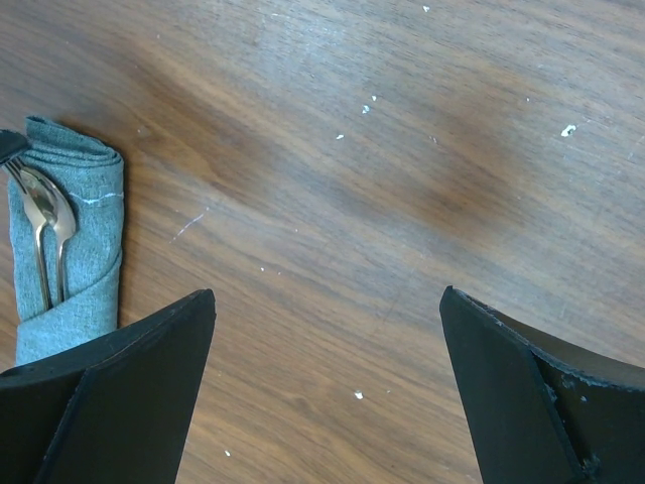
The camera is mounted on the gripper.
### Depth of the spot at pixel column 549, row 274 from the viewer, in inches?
Close to 7.9 in.

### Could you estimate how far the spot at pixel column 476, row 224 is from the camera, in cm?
Its depth is about 20.5 cm.

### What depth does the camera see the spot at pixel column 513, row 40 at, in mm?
Roughly 175 mm.

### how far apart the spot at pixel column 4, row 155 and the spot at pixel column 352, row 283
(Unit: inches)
About 8.5 in apart.

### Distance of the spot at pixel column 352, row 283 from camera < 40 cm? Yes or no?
yes

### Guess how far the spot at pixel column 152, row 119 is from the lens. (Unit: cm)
The spot at pixel column 152, row 119 sits about 24.7 cm away.

